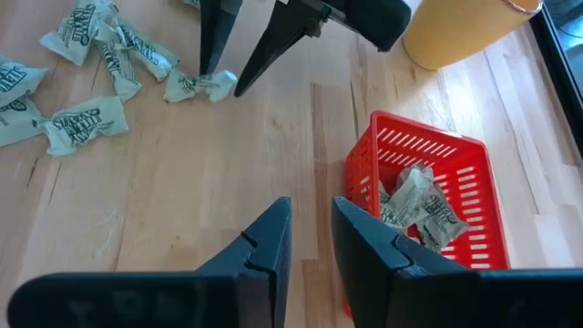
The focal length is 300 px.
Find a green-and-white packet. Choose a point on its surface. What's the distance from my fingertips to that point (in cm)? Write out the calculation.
Where the fingertips would meet: at (319, 213), depth ≈ 10.9 cm
Green-and-white packet: at (92, 118), depth ≈ 18.7 cm
Ahead = object depth - fingertip depth = 18.7 - 10.9 = 7.8 cm
Right of the fingertips ≈ -13.7 cm
Down from the fingertips ≈ -4.7 cm
Straight-line distance = √(ahead² + right² + down²) = √(7.8² + (-13.7)² + (-4.7)²) = 16.5 cm
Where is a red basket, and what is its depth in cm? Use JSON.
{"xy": [402, 142], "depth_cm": 23.7}
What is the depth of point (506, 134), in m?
0.35
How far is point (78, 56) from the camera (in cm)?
19.8
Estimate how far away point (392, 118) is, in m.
0.21
